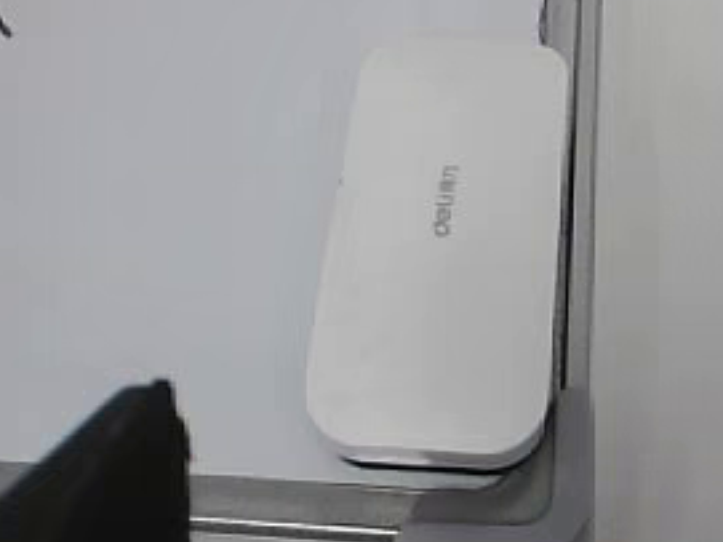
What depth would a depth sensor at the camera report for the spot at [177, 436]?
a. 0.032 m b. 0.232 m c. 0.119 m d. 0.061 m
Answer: c
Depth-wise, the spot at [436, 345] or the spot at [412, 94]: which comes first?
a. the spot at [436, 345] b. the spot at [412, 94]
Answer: a
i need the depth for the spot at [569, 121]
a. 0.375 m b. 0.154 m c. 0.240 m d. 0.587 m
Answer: a
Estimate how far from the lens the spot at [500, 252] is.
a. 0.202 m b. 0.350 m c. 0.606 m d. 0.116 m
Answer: b
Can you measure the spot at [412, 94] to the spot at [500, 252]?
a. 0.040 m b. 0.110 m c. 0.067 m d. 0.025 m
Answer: c
